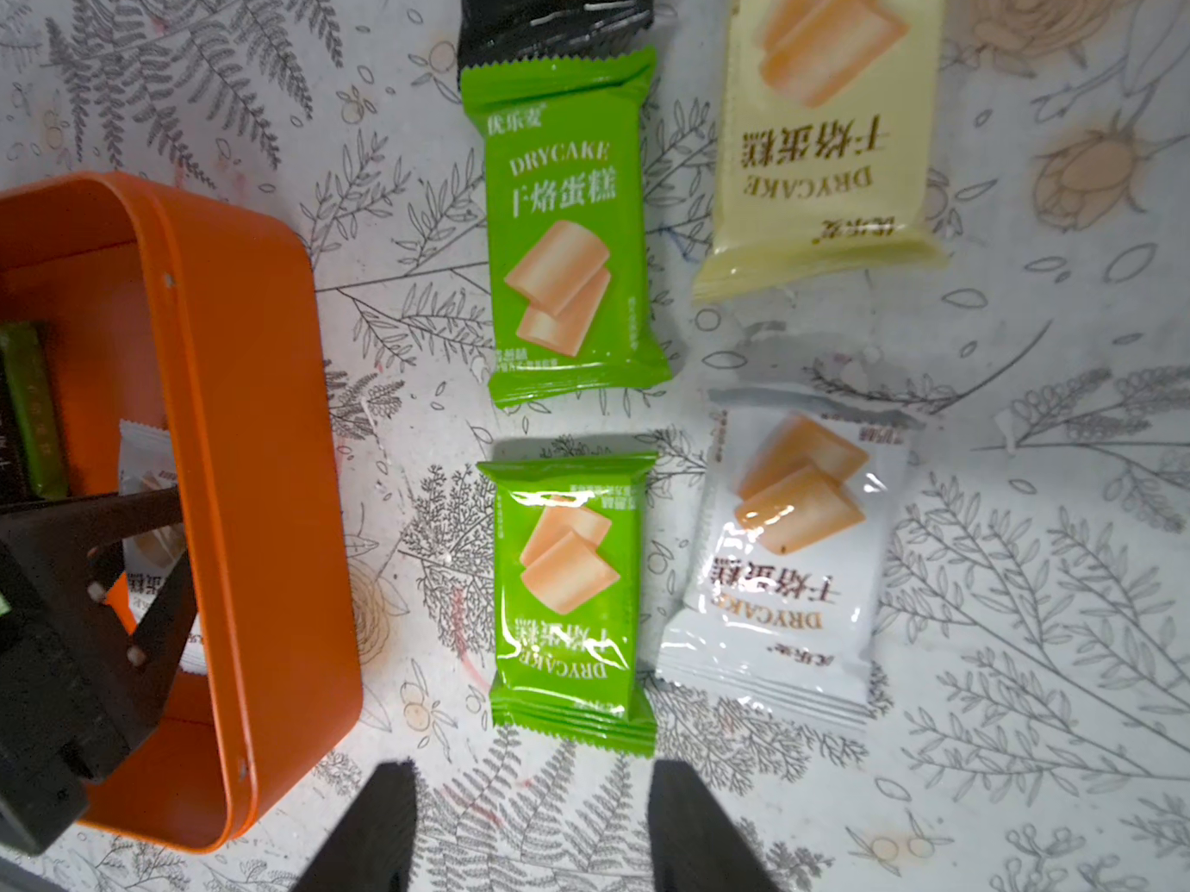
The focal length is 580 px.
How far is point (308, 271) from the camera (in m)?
0.194
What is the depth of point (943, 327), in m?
0.140
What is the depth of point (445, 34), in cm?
16.9
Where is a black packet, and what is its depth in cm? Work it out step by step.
Position in the image: (553, 1)
Endpoints: (462, 7), (652, 7)
Apparent size = 652 - 462 = 190 px
Physical size ≈ 5.0 cm
Distance = focal length · physical size / apparent size = 580 · 5.0 / 190 = 15.3 cm
